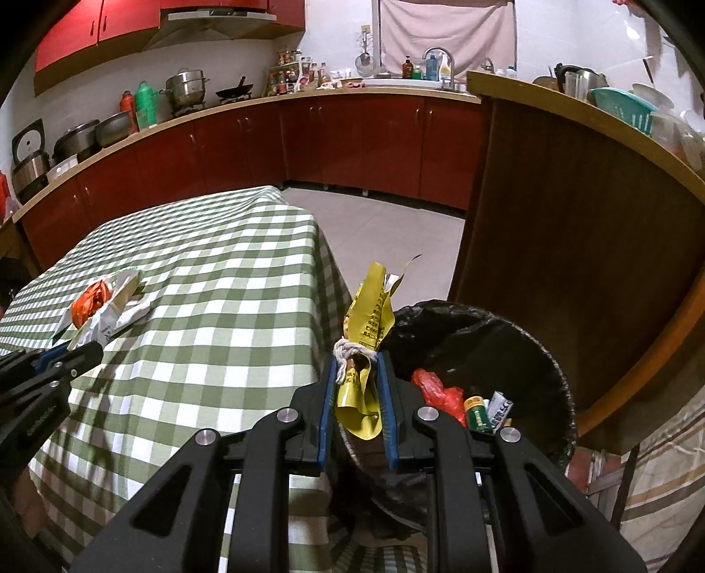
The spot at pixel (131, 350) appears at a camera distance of 0.157 m.
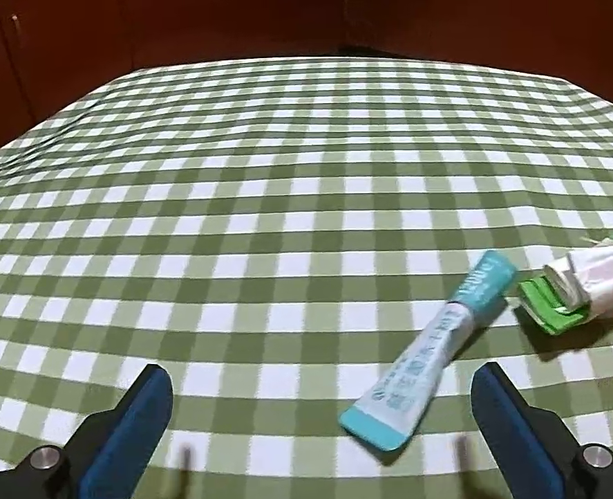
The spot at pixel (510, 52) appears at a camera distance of 1.428 m.
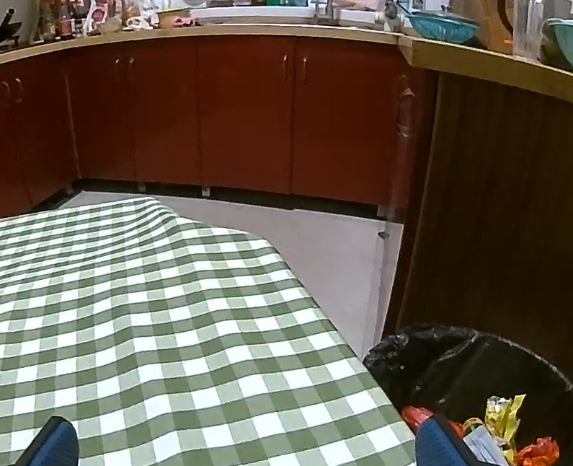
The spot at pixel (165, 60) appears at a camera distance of 1.688 m.
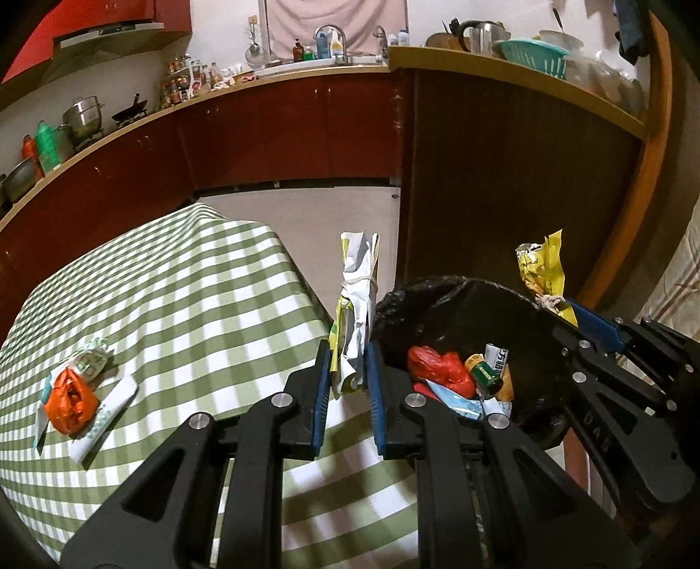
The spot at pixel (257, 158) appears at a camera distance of 1.526 m.
